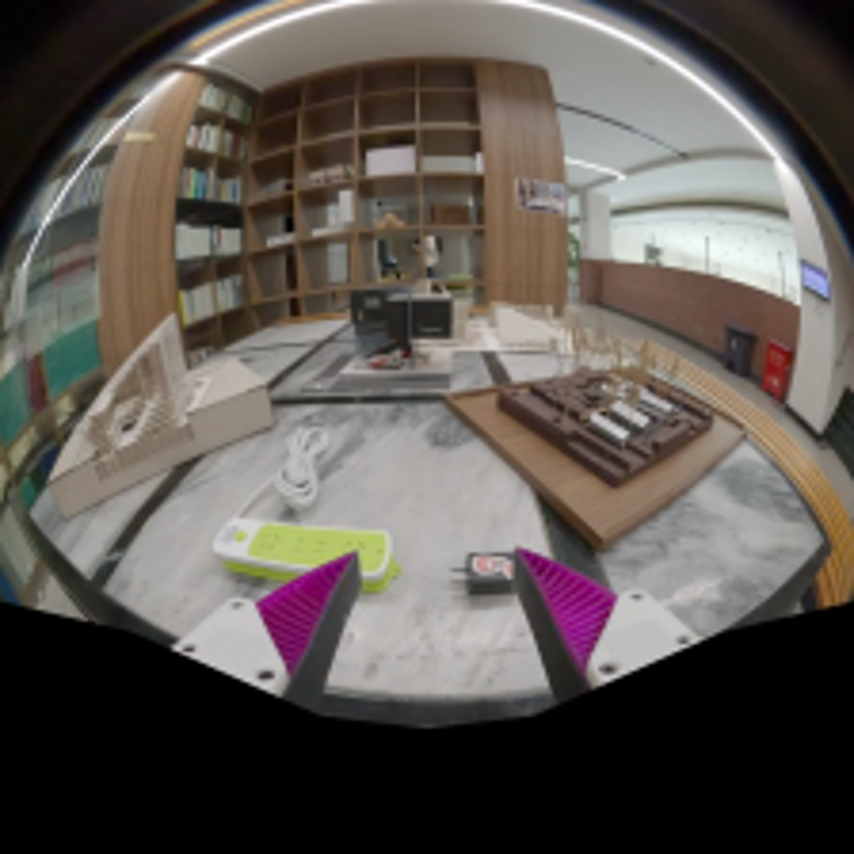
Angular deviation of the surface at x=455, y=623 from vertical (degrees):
90
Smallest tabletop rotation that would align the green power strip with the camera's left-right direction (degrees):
1
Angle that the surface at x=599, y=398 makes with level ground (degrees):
1
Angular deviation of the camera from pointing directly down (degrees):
62
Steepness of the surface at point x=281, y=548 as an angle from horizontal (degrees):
1
